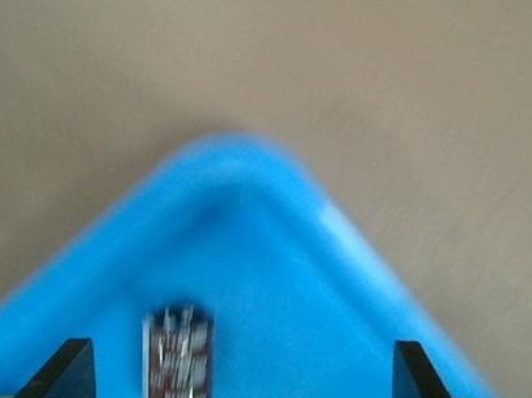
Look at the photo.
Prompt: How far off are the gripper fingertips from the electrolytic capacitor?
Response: about 0.045 m

